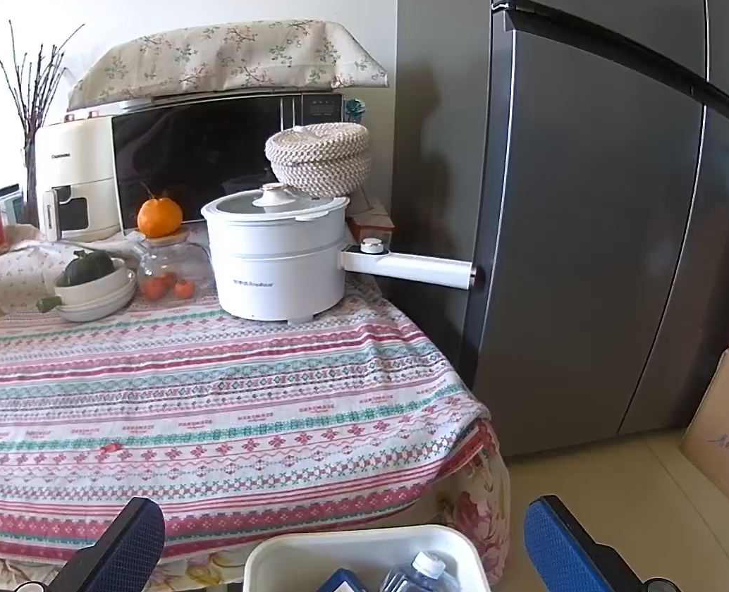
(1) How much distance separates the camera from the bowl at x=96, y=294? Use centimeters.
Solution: 65.5 cm
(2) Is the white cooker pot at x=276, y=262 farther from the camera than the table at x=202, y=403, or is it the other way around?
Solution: the white cooker pot
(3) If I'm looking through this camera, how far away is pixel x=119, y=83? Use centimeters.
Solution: 62.4 cm
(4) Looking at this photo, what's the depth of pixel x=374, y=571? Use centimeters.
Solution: 38.0 cm
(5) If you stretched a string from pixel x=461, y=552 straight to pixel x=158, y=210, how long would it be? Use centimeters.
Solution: 67.5 cm
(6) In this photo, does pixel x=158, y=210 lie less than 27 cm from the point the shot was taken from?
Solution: no
